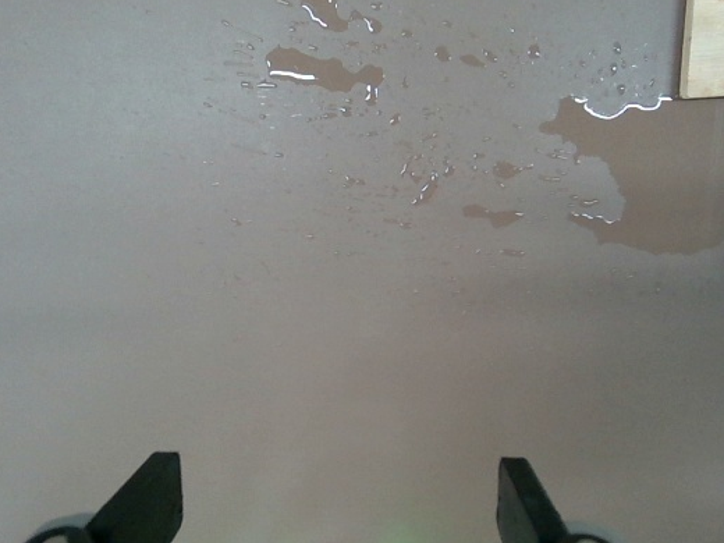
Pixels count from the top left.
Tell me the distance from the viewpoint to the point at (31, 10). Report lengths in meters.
approx. 0.55 m
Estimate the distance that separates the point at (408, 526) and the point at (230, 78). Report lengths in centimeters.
approx. 56 cm
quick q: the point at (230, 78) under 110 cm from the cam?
yes
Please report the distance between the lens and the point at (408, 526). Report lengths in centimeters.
approx. 67 cm
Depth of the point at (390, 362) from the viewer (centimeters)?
approx. 62 cm
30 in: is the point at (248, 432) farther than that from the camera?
no
